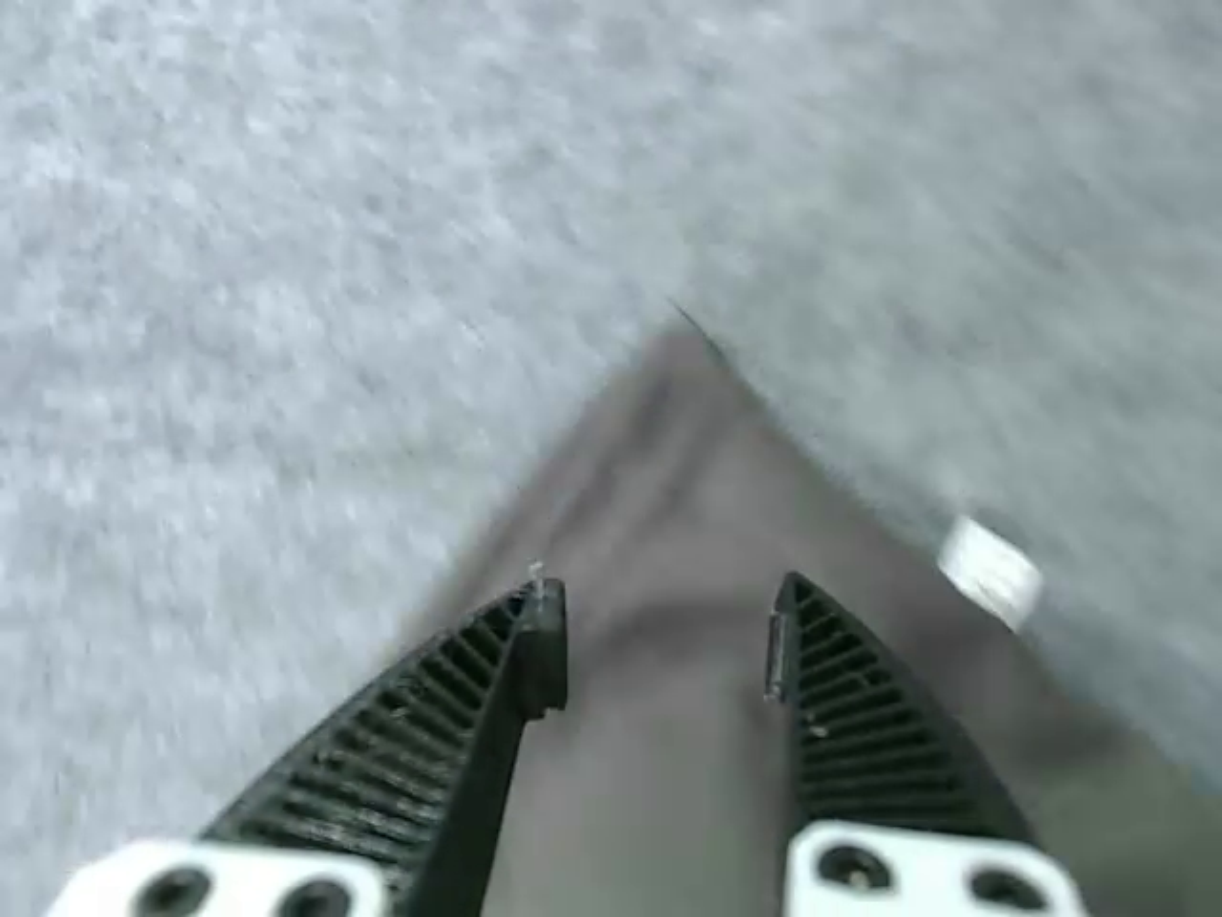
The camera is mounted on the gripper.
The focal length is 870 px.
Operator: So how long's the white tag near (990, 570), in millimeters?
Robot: Probably 23 millimeters.
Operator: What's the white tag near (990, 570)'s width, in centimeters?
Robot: Close to 1.3 centimeters.
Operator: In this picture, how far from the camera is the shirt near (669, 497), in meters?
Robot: The depth is 0.169 meters.
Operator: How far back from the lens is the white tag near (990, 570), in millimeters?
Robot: Somewhere near 169 millimeters.
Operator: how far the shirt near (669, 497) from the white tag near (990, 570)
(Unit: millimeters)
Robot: They're about 64 millimeters apart.
